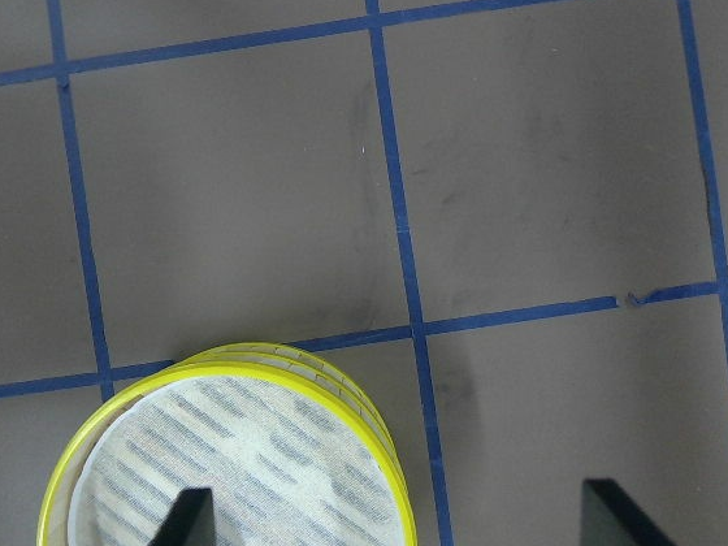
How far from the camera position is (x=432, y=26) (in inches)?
18.10

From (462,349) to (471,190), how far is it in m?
0.12

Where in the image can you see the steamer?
(242,358)

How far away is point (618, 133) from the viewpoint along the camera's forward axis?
462 mm

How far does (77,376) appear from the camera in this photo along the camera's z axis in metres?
0.46

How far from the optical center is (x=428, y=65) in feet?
1.51

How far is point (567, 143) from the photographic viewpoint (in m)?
0.46

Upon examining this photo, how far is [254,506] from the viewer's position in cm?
38.0

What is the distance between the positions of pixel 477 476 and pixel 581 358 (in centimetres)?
12.2

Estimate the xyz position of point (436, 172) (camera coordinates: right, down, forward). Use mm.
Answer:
(55, -77, 463)

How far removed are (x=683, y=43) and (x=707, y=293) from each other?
192 mm

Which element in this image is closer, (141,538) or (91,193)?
(141,538)

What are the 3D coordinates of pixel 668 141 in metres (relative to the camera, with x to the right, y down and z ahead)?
(0.233, -0.101, 0.462)

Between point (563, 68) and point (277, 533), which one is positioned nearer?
point (277, 533)

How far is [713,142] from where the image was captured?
46.2 cm

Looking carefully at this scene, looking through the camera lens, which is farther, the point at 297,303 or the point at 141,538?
the point at 297,303

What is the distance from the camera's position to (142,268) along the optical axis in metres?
0.46

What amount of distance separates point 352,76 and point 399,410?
26.0 cm
